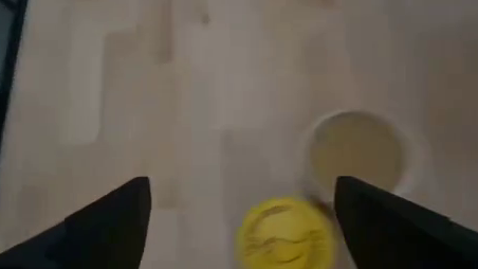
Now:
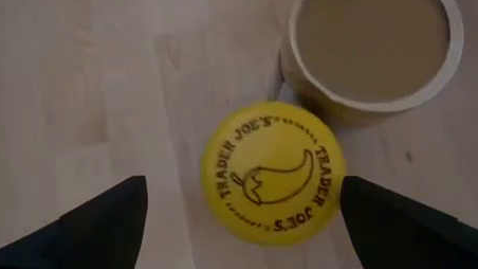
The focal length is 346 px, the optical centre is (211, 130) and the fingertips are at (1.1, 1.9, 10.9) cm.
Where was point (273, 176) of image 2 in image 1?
[284, 244]
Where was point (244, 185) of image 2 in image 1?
[264, 248]
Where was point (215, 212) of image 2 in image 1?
[244, 265]
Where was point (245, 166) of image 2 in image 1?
[265, 236]
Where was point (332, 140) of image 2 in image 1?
[326, 225]
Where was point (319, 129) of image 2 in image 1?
[318, 217]
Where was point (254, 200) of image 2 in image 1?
[270, 259]
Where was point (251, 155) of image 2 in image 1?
[271, 229]
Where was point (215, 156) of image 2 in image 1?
[247, 227]
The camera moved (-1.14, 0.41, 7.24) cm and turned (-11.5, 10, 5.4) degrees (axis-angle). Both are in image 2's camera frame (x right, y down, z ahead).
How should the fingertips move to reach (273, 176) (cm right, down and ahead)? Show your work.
In image 1: (284, 244)
Lens distortion: small
Corrected for the turn = (284, 244) rotated by (11.5, -10, -5.4) degrees = (227, 165)
Disparity in x = 227 − 273 = -46 px
Pixels from centre = 227 − 211 = 16 px
Depth = (focal length × move right − pixels from centre × move ahead) ÷ disparity = (346 × (-1.14) − 16 × 7.24) ÷ (-46) = (-394.44 − 115.84) ÷ (-46) = -510.28 ÷ (-46) = 11.1 cm
Right of the camera = (x − centre x) × depth ÷ focal length = (273 − 211) × 11.1 ÷ 346 = 2.0 cm
Down from the camera = (y − centre y) × depth ÷ focal length = (176 − 130) × 11.1 ÷ 346 = 1.5 cm
From the fingertips = (right, down, depth) − fingertips = (2.0, 1.5, 11.1) − (1.1, 1.9, 10.9) = (0.9, -0.4, 0.2) cm
Is that point where the fingertips would close? yes
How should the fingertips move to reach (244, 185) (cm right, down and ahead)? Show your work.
In image 1: (264, 248)
Lens distortion: small
Corrected for the turn = (264, 248) rotated by (11.5, -10, -5.4) degrees = (209, 171)
Disparity in x = 209 − 244 = -35 px
Pixels from centre = 209 − 211 = -2 px
Depth = (focal length × move right − pixels from centre × move ahead) ÷ disparity = (346 × (-1.14) − (-2) × 7.24) ÷ (-35) = (-394.44 − (-14.48)) ÷ (-35) = -379.96 ÷ (-35) = 10.9 cm
Right of the camera = (x − centre x) × depth ÷ focal length = (244 − 211) × 10.9 ÷ 346 = 1.0 cm
Down from the camera = (y − centre y) × depth ÷ focal length = (185 − 130) × 10.9 ÷ 346 = 1.7 cm
From the fingertips = (right, down, depth) − fingertips = (1.0, 1.7, 10.9) − (1.1, 1.9, 10.9) = (-0.1, -0.2, 0.0) cm
Is that point where the fingertips would close? yes
